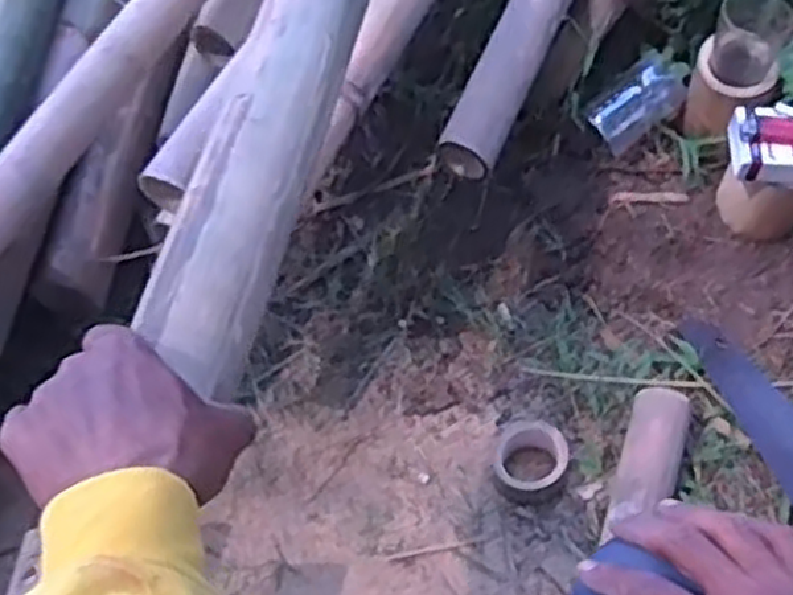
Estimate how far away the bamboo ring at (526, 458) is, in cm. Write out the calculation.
Endpoints: (530, 420), (530, 505)
Physical span ≈ 7.3 cm
Span in pixels = 505 - 420 = 85 px
Focal length ≈ 990 px
Distance = focal length × physical span / span in pixels = 990 × 7.3 / 85 = 85.0 cm
